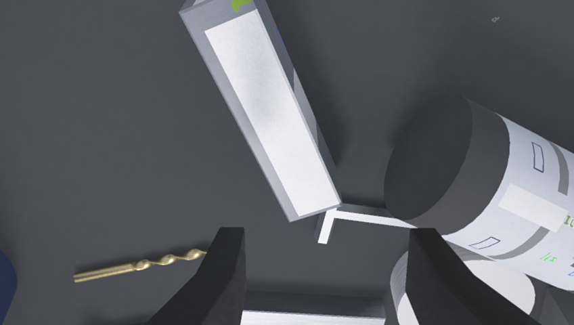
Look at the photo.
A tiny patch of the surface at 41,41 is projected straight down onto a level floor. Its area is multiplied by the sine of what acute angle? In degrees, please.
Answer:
90
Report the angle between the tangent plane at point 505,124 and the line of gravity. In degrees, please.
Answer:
7
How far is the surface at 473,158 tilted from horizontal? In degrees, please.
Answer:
37
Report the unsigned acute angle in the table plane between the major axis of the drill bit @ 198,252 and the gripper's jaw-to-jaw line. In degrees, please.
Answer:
15
